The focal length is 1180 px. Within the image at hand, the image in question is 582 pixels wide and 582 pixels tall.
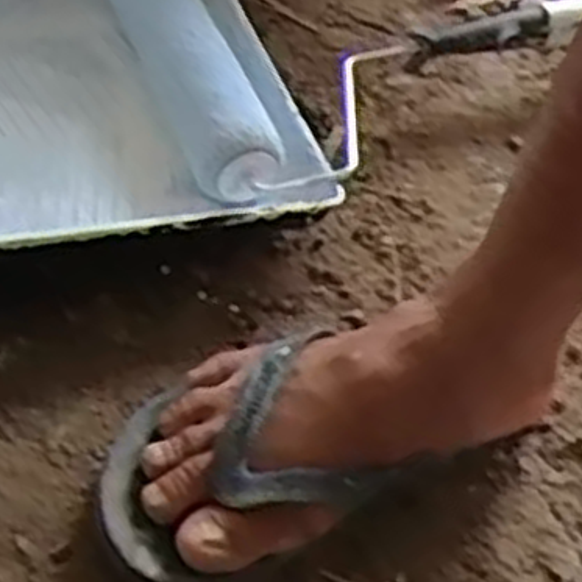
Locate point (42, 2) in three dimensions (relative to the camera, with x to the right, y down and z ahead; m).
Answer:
(-0.176, -0.205, 0.820)

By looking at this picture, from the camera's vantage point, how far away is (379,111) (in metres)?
0.85

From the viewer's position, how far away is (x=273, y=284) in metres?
0.74

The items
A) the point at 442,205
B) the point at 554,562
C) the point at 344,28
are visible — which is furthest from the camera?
the point at 344,28

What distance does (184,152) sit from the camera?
727 millimetres

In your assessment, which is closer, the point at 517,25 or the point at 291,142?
the point at 291,142

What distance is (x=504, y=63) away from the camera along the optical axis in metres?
0.89

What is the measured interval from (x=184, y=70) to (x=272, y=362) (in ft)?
0.75

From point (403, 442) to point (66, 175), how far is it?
0.29 m

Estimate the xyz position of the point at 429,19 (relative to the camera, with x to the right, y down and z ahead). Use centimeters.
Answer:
(11.0, -21.5, 92.8)

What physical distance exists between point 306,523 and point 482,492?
0.12m

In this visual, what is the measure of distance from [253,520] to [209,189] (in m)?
0.23

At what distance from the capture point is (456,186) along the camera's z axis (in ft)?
2.67

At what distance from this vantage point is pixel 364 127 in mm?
831

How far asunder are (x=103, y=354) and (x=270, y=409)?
0.434ft

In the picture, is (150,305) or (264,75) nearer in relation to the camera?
(150,305)

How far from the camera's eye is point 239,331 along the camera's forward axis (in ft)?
2.35

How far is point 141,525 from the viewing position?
23.31 inches

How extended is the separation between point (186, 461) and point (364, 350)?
0.350 feet

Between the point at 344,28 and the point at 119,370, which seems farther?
the point at 344,28

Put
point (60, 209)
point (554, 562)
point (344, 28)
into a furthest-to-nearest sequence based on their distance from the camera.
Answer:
point (344, 28) → point (60, 209) → point (554, 562)

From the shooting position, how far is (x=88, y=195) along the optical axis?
2.371ft

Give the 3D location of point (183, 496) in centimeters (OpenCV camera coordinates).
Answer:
(-5.4, 10.3, 59.4)
